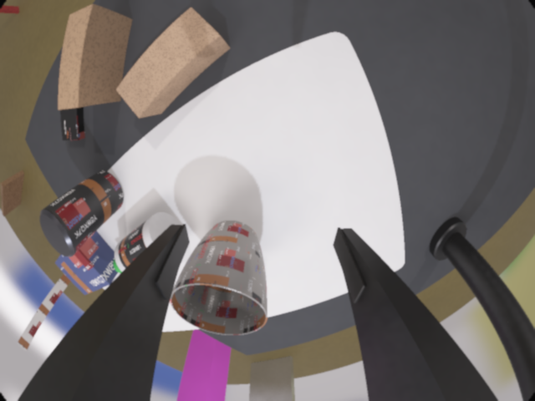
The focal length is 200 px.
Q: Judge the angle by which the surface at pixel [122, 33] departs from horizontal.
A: 90°
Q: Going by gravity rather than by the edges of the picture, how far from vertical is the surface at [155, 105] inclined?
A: 1°
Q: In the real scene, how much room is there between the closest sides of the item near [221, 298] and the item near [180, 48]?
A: 15 centimeters
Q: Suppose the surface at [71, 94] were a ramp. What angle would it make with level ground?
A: 0°
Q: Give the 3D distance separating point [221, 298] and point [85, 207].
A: 20 centimeters
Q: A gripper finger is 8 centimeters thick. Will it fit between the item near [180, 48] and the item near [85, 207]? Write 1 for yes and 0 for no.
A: 1
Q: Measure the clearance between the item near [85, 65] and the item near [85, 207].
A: 10 centimeters
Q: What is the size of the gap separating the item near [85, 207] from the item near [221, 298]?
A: 13 centimeters
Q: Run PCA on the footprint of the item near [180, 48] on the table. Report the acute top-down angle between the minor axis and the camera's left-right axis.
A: 51°
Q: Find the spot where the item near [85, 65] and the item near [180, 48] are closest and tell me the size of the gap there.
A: 3 centimeters
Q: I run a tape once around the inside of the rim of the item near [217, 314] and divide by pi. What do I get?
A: 10 centimeters
